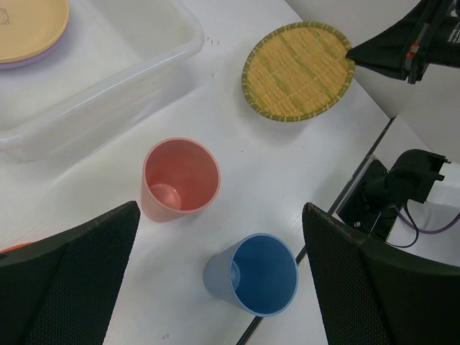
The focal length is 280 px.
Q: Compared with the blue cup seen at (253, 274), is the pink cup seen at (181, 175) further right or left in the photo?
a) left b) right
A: a
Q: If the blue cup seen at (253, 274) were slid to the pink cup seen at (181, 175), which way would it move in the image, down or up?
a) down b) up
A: b
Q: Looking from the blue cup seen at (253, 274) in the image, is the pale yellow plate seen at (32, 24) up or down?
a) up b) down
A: a
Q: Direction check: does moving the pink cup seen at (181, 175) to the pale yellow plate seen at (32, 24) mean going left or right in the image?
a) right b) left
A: b
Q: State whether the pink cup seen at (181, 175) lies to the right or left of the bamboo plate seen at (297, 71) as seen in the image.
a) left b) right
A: a
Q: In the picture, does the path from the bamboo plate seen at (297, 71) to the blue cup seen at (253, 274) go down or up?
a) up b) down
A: b
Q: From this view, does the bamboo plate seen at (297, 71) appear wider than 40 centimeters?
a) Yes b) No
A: b
